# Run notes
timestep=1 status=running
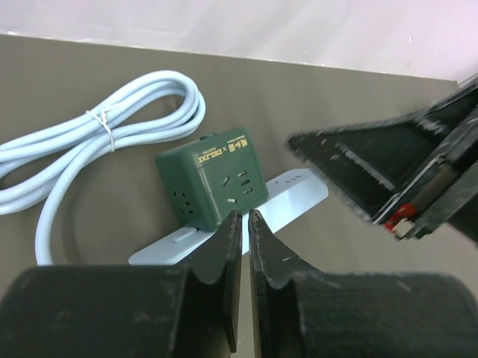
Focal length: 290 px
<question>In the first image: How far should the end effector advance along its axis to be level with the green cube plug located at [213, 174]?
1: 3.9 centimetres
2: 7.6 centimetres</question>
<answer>1</answer>
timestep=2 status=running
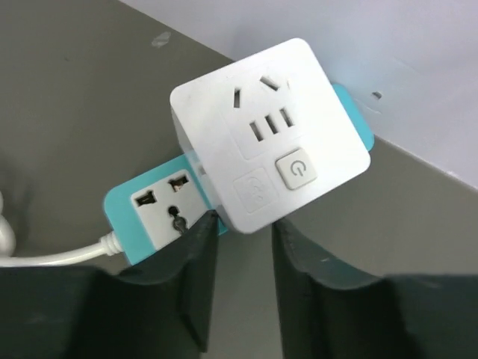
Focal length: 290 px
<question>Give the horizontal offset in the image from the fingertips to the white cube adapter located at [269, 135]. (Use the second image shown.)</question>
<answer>right 0.9 centimetres</answer>
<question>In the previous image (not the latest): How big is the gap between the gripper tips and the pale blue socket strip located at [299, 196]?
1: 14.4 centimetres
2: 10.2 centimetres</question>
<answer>2</answer>
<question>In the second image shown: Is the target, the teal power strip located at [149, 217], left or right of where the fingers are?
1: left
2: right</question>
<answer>1</answer>
